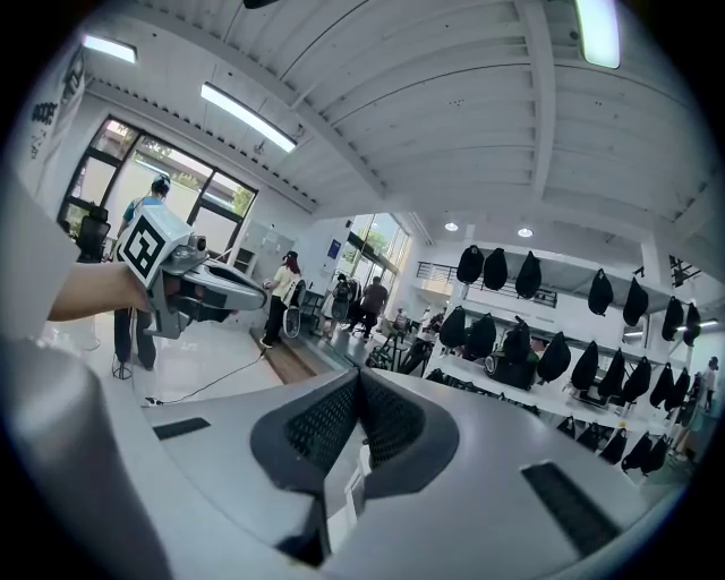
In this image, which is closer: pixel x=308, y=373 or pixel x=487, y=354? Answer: Pixel x=487, y=354.
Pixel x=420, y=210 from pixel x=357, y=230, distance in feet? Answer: 9.8 ft.
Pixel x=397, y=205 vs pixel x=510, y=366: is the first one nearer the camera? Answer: No.
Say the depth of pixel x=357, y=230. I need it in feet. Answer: 15.9 ft.
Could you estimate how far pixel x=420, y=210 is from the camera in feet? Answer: 6.8 ft.
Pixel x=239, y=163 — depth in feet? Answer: 7.4 ft.
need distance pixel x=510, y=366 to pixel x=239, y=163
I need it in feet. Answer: 14.2 ft.
